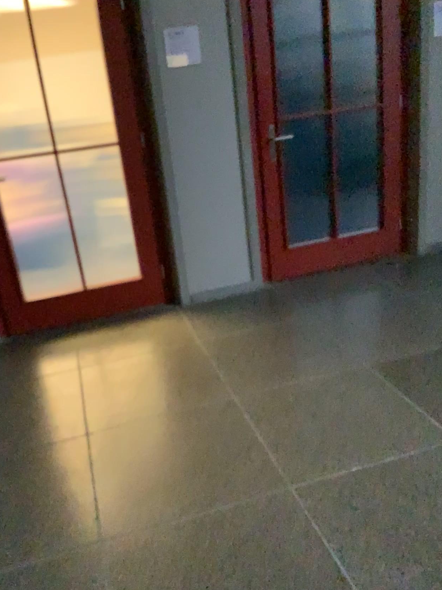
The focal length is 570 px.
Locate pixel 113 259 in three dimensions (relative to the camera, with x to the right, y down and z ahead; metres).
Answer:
(-0.70, -0.23, 3.73)

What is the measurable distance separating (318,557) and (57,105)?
9.17ft

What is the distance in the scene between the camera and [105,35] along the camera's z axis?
130 inches

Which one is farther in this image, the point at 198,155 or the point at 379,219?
the point at 379,219

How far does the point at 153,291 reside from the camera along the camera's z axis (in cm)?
387

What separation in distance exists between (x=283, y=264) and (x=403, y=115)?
134 cm

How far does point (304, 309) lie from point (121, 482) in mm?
1772

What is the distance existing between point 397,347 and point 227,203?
4.77ft

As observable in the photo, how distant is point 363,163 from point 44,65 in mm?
2223

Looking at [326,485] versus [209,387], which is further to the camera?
[209,387]

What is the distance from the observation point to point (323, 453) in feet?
7.37

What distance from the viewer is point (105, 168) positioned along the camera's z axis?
11.7ft

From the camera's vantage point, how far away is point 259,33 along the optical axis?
3550 mm

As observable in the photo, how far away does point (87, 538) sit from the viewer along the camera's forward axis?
1.95m

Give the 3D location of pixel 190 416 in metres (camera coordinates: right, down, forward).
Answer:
(-0.14, 0.55, 2.60)

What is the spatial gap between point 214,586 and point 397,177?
3243 mm

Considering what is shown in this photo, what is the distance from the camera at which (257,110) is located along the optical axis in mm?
3699

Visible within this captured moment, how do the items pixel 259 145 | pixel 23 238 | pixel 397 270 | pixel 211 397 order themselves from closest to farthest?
pixel 211 397
pixel 23 238
pixel 259 145
pixel 397 270

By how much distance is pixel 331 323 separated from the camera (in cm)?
337

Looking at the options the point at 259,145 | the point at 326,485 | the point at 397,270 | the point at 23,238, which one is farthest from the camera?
the point at 397,270

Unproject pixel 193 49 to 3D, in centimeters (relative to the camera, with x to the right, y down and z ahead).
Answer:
(-17, -147, 341)

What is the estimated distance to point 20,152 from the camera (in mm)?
3379

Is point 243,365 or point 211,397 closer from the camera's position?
point 211,397
